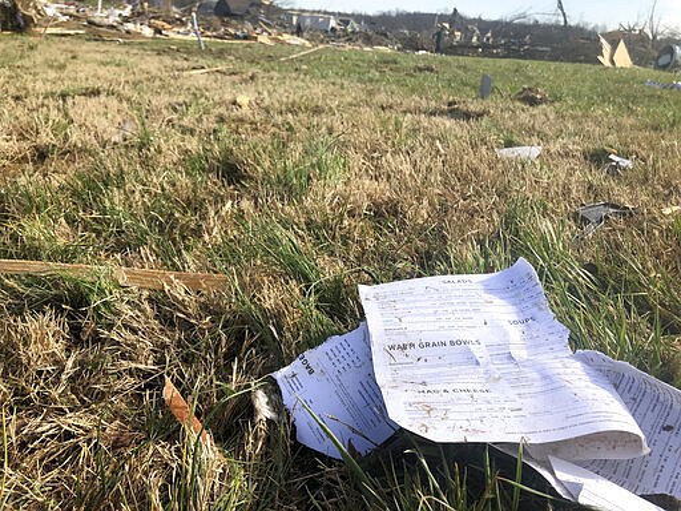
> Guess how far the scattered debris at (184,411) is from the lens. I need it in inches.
26.3 in.
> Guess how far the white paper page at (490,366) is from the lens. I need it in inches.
27.2 in.
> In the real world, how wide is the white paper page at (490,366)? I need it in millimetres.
173 mm.
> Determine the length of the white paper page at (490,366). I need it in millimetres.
292 mm.
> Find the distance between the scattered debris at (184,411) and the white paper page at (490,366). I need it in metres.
0.285 m.
